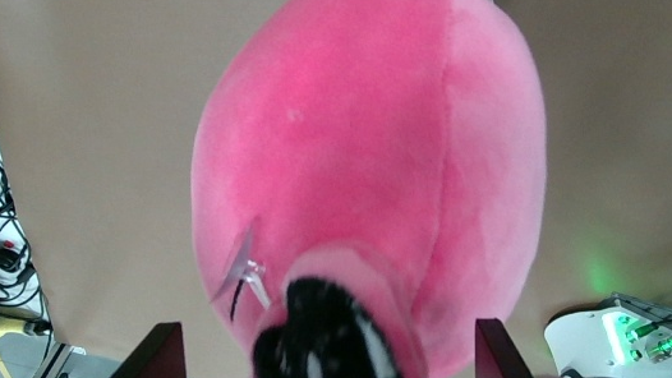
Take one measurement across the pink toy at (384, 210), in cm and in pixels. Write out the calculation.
Actual size ~ 13.3 cm
Opposite edges: (193, 210), (541, 210)
Apparent size = 541 - 193 = 348 px
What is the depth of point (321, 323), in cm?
13.2
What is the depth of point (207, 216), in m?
0.181
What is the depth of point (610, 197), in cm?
65.2
